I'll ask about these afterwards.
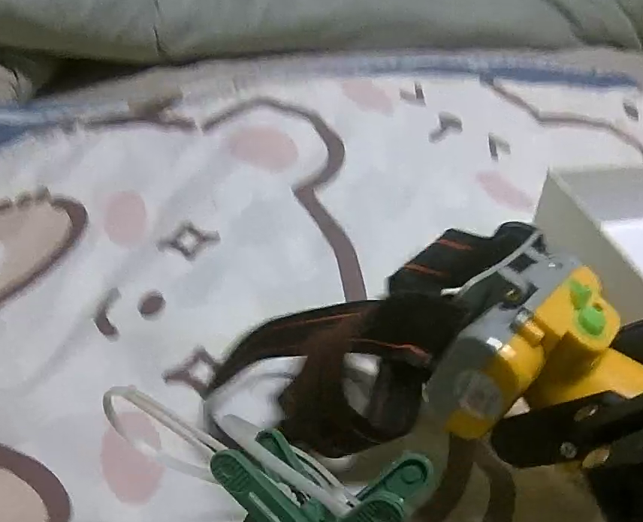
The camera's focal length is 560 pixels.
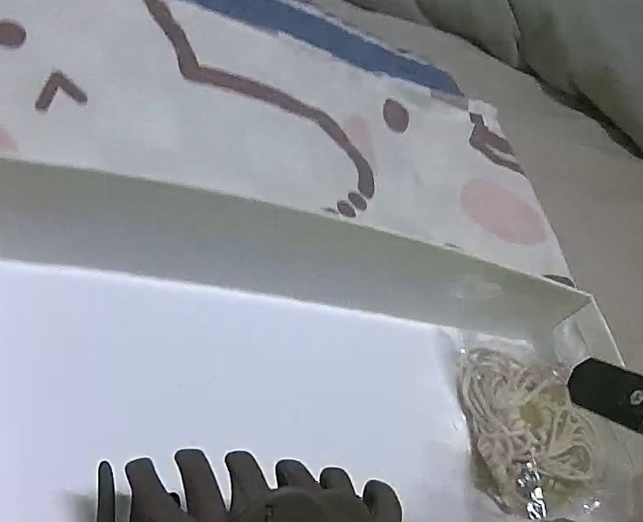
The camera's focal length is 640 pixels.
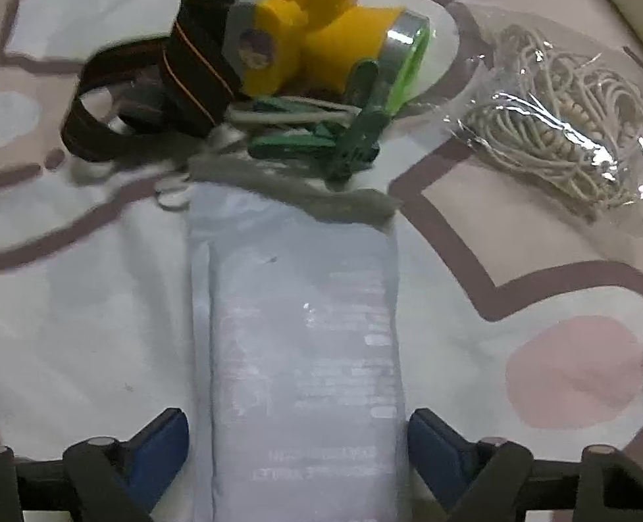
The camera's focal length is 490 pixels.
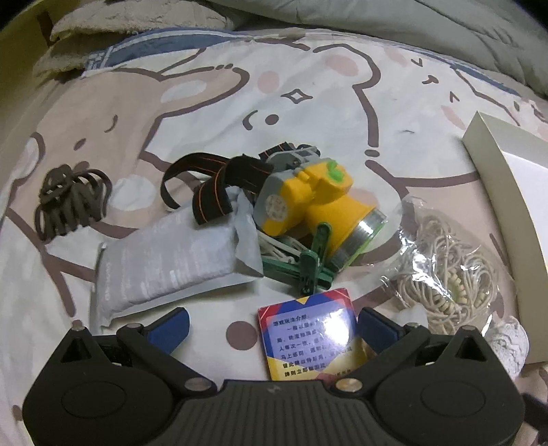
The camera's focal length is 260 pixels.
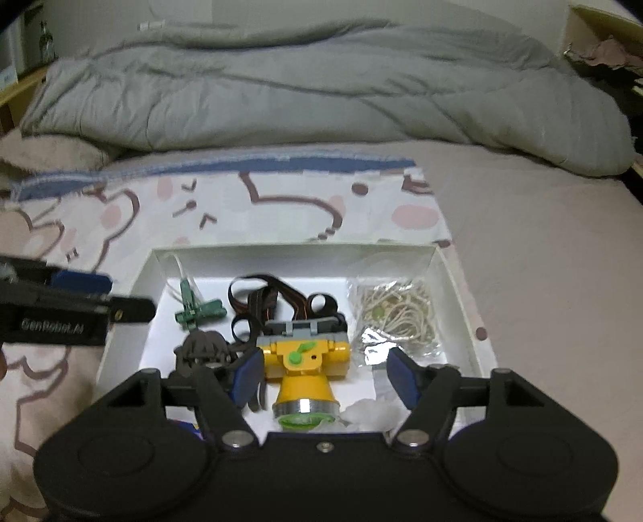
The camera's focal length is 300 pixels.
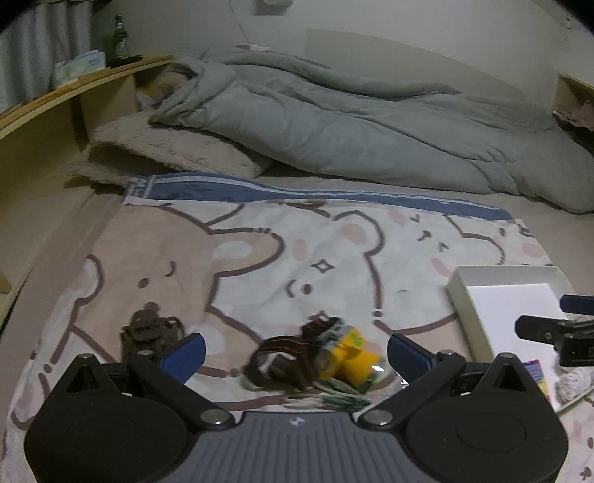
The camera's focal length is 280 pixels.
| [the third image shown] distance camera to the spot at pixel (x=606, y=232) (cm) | 18.6 |
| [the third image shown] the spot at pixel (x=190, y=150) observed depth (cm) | 20.2 |
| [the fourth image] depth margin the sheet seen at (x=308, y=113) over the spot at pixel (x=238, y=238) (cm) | 8.8 |
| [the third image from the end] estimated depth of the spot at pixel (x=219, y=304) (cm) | 17.2 |
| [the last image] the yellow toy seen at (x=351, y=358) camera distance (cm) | 28.2 |
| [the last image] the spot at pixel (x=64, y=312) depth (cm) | 29.3 |
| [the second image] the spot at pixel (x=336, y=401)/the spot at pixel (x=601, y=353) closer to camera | spot at pixel (x=336, y=401) |
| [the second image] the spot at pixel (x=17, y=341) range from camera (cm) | 18.5 |
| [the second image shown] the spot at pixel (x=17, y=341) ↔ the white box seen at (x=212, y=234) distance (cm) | 7.7 |
